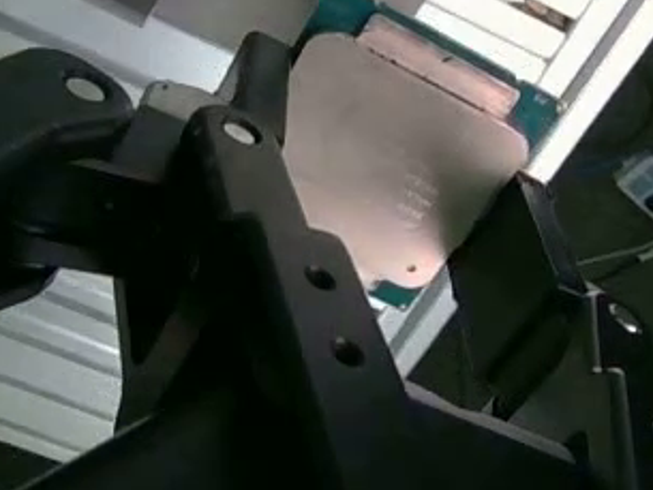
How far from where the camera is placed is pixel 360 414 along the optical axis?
2.93 inches

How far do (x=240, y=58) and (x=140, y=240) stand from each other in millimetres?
44

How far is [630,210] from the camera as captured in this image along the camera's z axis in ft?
4.604

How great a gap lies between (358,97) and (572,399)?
0.198 feet

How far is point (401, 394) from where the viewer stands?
8.0 cm

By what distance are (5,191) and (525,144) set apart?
8.8 centimetres

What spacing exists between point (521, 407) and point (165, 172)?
0.060 meters

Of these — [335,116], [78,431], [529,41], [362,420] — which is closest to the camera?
[362,420]

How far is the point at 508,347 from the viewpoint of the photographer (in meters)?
0.134

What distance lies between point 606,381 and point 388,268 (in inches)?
2.53

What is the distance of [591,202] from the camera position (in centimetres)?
139.8

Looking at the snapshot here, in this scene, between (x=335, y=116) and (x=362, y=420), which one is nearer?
(x=362, y=420)

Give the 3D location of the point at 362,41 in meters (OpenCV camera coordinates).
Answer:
(0.006, -0.033, 0.136)

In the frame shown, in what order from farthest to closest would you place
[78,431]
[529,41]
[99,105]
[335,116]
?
1. [78,431]
2. [529,41]
3. [335,116]
4. [99,105]

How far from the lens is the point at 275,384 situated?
78mm

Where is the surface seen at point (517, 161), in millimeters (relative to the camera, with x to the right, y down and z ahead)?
(33, -15, 147)

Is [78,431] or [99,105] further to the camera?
[78,431]

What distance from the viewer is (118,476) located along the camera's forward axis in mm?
69

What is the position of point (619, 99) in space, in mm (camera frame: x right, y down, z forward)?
(450, -224, 1282)

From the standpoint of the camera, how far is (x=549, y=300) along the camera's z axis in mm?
129

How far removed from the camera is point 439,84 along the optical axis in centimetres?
14.0

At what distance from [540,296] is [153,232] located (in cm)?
6.0
